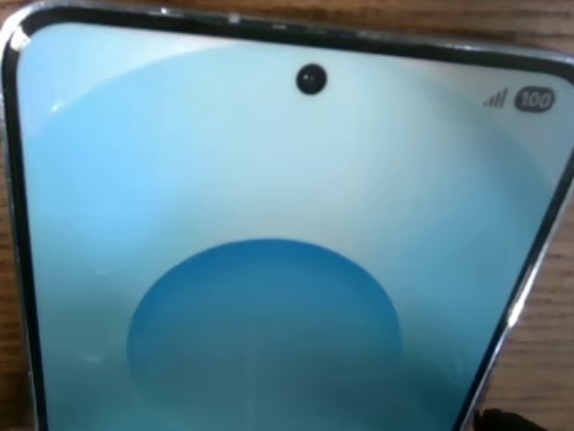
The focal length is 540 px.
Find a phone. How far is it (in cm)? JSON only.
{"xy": [290, 183], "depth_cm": 6.6}
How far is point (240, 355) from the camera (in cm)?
7.9
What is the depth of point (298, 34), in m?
0.061
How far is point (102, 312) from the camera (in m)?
0.075
